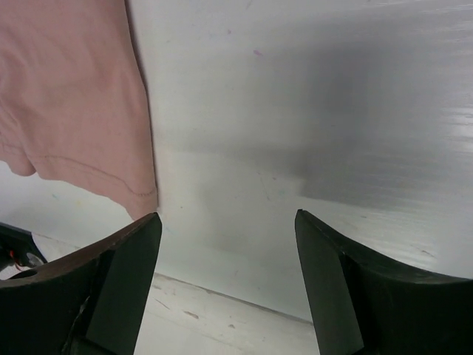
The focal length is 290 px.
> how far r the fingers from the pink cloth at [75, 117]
About 0.137 m.
